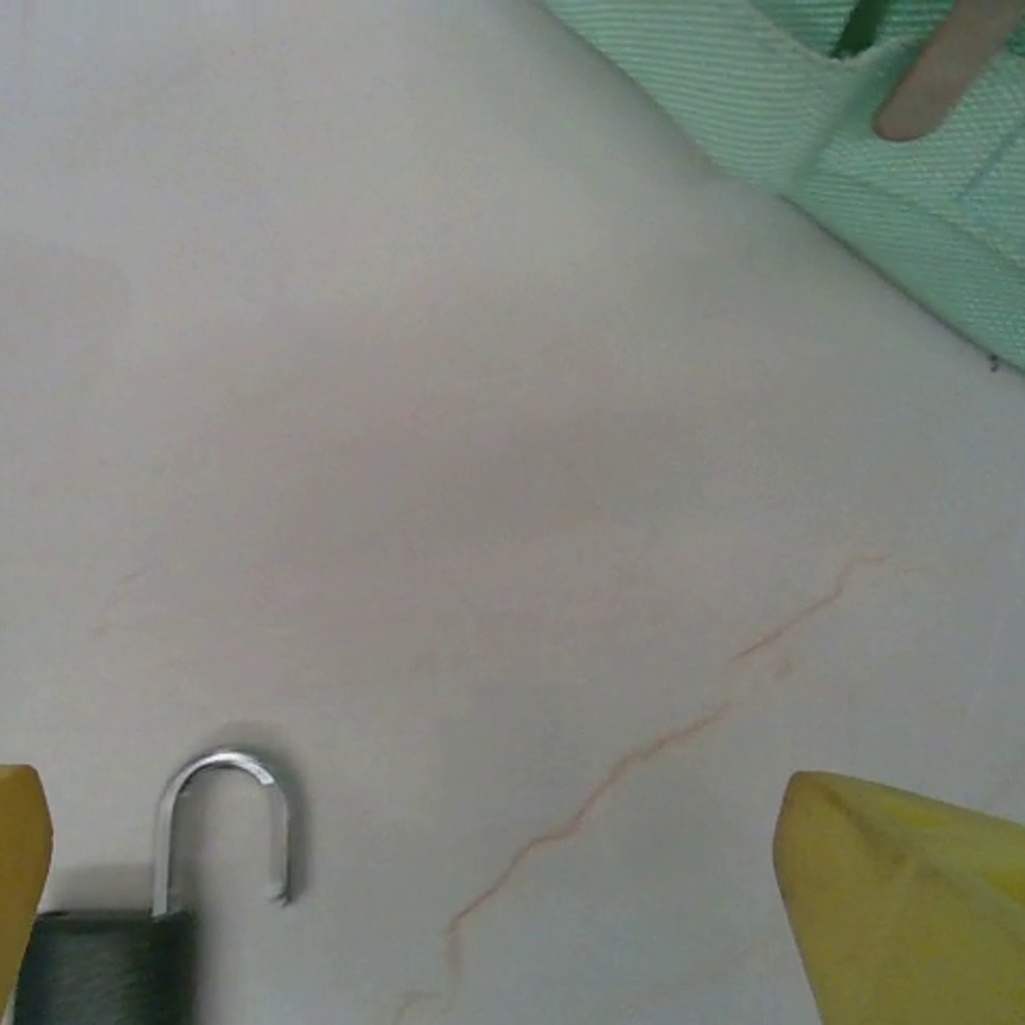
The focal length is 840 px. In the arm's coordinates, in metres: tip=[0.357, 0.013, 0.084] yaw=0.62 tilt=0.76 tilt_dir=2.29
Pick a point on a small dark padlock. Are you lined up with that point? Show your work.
Small dark padlock: pixel (95, 966)
Where the gripper would land, going straight down: (445, 791)
Error right in the image ≈ -0.064 m
Error up in the image ≈ -0.031 m
Image right, in the arm's axes = (cos(yaw), sin(yaw)) = (cos(0.62), sin(0.62)) = (0.814, 0.581)
Image up, in the arm's axes = (-sin(yaw), cos(yaw)) = (-0.581, 0.814)
Move = error right * image right + error up * image up = -0.064 * (0.814, 0.581) + (-0.031) * (-0.581, 0.814) = (-0.034, -0.062) m
New position = tip + move = (0.357, 0.013) + (-0.034, -0.062) = (0.323, -0.049) m
Length of the move = sqrt((-0.034)^2 + (-0.062)^2) = 0.071 m
Lined up (within 0.02 m)? 0.071 >= 0.02, so no
